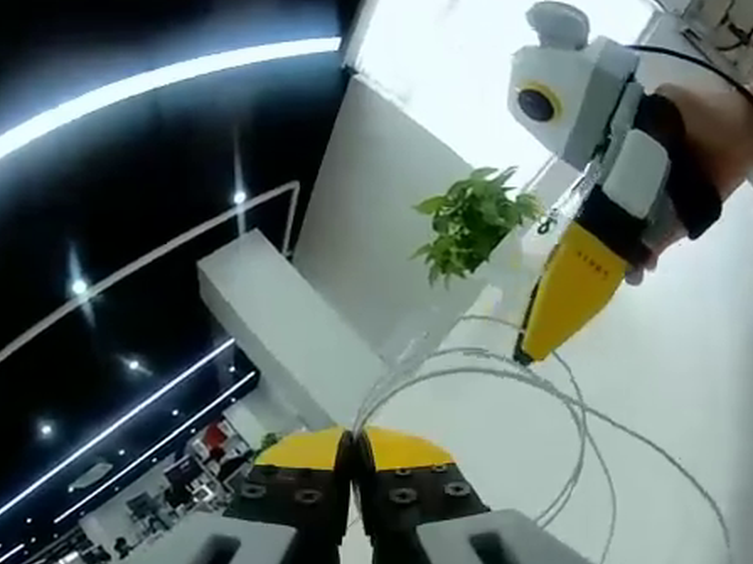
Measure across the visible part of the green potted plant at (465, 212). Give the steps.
True span ≈ 20.9 cm
Opposite edges: (448, 187), (491, 252)
Span in the image = √((491 − 448)² + (252 − 187)²) = 78 px
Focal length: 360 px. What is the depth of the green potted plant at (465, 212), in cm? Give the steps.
Distance from the camera = focal length × true span ÷ span in the image = 360 × 20.9 ÷ 78 = 96.5 cm
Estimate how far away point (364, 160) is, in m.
3.11
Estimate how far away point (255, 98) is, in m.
2.48
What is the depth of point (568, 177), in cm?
200.2
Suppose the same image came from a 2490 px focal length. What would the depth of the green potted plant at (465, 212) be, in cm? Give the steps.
Distance from the camera = focal length × true span ÷ span in the image = 2490 × 20.9 ÷ 78 = 667.2 cm
